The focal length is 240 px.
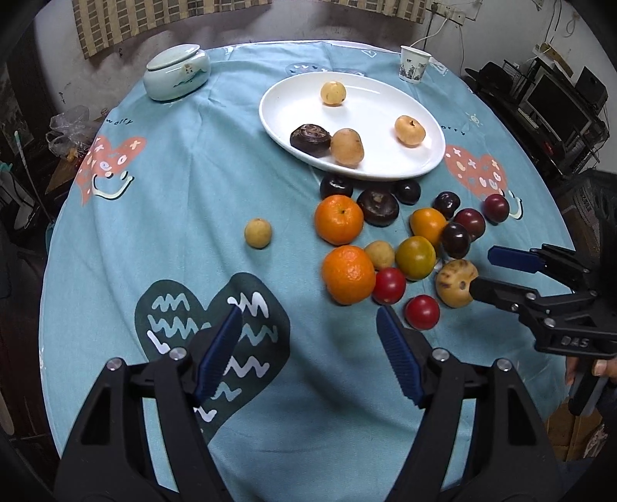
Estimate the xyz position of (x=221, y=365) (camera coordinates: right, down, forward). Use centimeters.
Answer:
(-3.6, 4.9, 8.4)

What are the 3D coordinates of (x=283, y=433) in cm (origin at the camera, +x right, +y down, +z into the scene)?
(-2.0, 14.9, 14.3)

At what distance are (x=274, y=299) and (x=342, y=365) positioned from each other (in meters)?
0.077

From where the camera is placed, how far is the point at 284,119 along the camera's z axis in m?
0.287

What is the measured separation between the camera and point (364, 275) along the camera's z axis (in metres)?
0.172

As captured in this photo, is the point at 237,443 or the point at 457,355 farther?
the point at 457,355

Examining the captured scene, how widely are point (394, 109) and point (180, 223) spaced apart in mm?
352

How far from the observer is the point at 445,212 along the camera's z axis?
23.4 cm

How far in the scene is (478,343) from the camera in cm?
18.3

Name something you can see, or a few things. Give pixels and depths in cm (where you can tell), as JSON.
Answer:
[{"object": "blue cartoon-heart tablecloth", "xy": [173, 216], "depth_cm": 21.9}, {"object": "lidded ceramic jar", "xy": [177, 71], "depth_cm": 27.8}, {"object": "computer monitor", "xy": [558, 104]}, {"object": "paper cup", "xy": [413, 64], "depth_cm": 36.7}]

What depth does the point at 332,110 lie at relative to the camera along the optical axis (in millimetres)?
311

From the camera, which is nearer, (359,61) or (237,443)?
(237,443)

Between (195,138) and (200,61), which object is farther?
(200,61)

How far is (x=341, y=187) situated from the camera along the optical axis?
22.5cm

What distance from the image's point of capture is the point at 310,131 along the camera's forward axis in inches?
9.44

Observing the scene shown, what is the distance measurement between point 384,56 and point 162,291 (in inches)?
27.18

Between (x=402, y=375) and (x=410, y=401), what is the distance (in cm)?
12.8

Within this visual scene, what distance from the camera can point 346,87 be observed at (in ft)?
1.085
